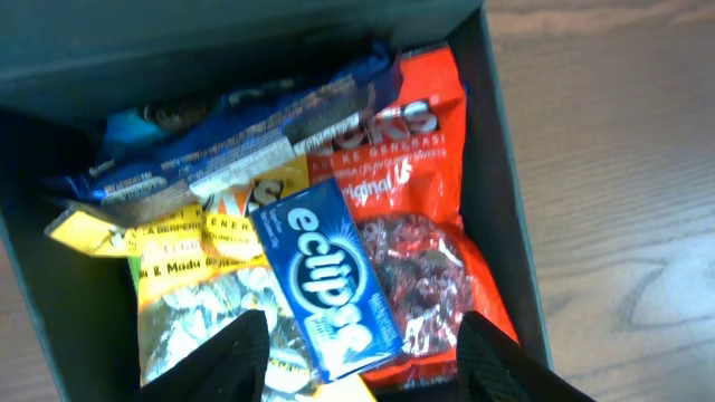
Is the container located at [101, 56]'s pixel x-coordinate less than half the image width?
yes
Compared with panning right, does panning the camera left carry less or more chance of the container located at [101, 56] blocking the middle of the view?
more
